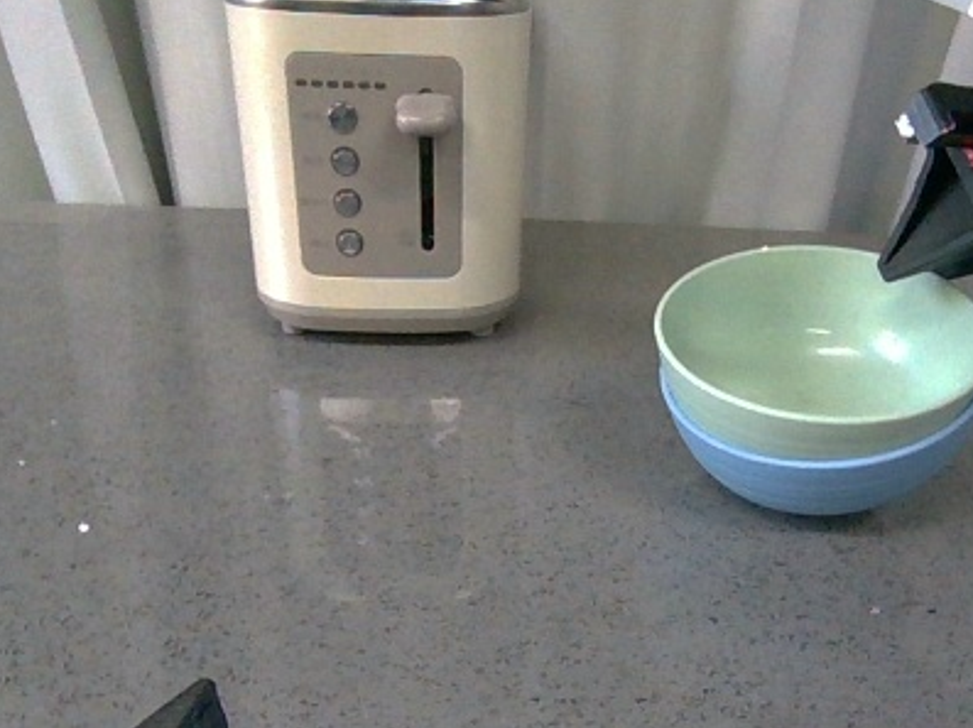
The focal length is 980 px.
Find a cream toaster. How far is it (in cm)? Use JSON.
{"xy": [378, 62], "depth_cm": 46.8}
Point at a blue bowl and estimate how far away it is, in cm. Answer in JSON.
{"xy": [792, 486], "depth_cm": 40.6}
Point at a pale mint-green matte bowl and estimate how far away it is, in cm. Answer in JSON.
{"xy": [805, 356], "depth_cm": 47.8}
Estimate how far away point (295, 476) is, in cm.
43.6
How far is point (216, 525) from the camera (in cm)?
40.2
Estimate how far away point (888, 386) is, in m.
0.461
